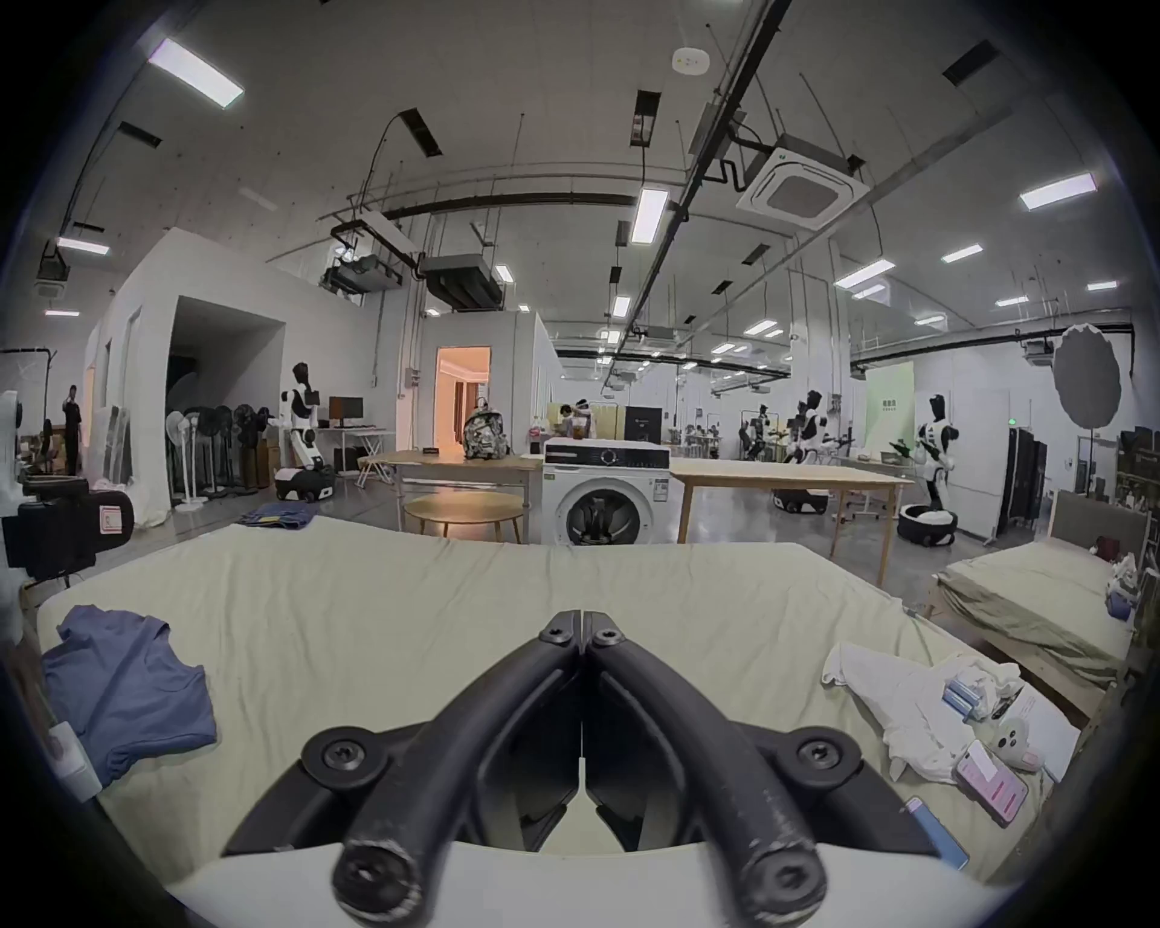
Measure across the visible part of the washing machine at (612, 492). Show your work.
Real size ≈ 58.6 cm
Endpoints: (542, 491), (668, 494)
Size in the image = √((668 - 542)² + (494 - 491)²) = 126 px
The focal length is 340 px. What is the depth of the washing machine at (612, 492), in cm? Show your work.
Depth = focal length × real size / size in the image = 340 × 58.6 / 126 = 158.1 cm
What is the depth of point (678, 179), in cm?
391.4
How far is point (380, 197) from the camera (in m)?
4.223
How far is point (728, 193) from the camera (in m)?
4.400
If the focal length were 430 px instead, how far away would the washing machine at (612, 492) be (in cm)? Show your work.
Depth = focal length × real size / size in the image = 430 × 58.6 / 126 = 200.0 cm
